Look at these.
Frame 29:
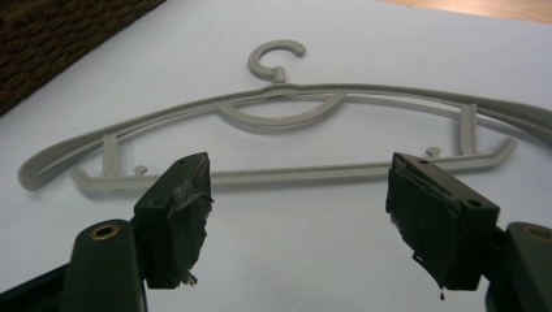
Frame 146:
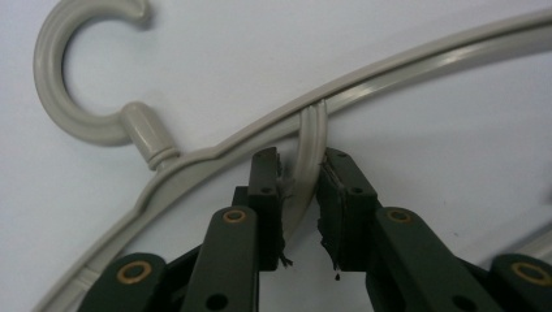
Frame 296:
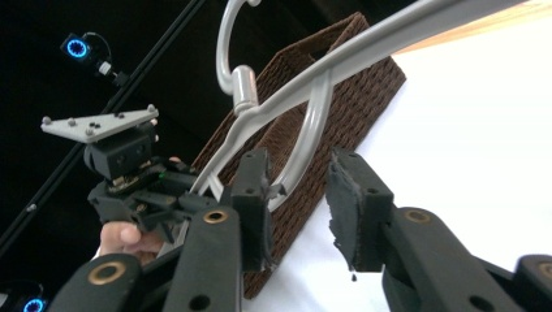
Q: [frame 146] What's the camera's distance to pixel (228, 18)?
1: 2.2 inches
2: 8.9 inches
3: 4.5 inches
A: 3
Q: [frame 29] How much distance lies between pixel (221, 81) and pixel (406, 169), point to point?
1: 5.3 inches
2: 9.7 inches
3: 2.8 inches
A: 2
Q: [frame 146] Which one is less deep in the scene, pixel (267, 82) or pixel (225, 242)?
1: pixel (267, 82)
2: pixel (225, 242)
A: 2
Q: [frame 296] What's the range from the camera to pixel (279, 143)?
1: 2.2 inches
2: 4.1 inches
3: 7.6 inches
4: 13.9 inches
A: 4
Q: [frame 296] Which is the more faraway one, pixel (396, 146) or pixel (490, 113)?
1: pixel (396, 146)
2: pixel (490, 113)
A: 1
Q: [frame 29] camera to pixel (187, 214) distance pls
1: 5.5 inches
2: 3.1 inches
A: 2
